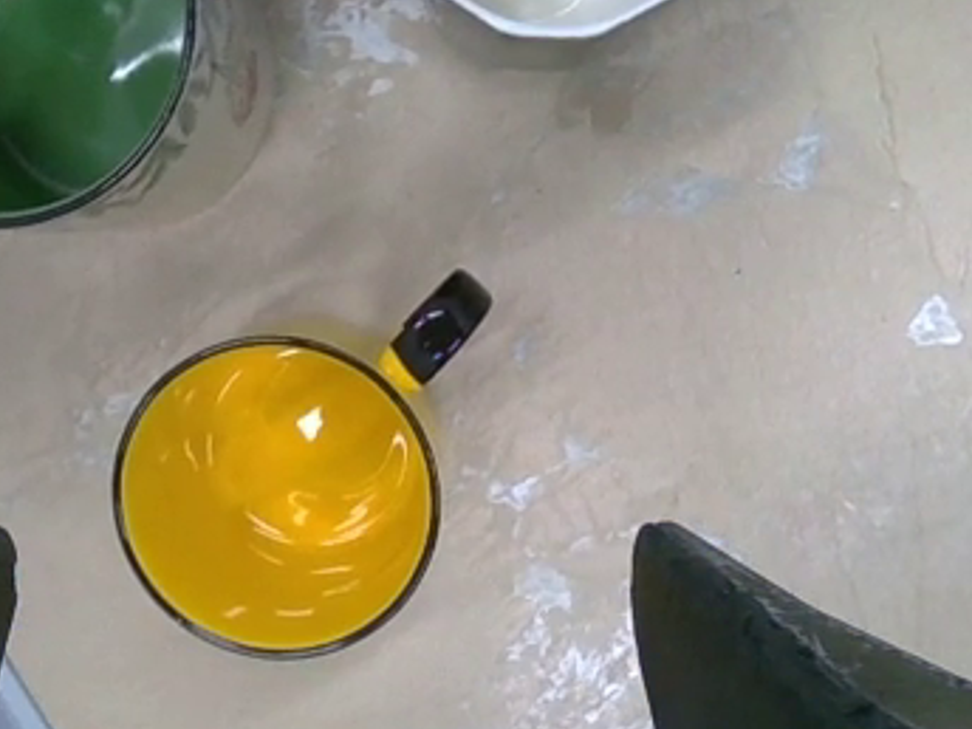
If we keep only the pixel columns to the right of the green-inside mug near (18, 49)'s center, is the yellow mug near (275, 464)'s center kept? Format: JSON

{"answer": "yes"}

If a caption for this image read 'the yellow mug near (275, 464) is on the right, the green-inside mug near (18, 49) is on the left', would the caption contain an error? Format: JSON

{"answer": "no"}

